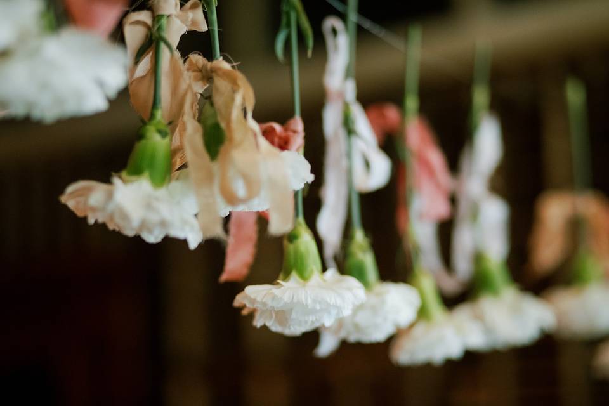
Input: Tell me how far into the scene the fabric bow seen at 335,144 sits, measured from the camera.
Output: The fabric bow seen at 335,144 sits about 66.7 cm away.
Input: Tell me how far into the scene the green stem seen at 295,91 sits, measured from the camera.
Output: The green stem seen at 295,91 sits about 58.3 cm away.
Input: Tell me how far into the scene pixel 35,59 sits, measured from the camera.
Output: Pixel 35,59 sits about 48.7 cm away.
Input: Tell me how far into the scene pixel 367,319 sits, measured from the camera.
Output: Pixel 367,319 sits about 59.7 cm away.
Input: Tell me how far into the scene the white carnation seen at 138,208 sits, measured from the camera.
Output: The white carnation seen at 138,208 sits about 47.7 cm away.
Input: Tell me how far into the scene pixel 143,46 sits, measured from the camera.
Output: Pixel 143,46 sits about 52.3 cm away.
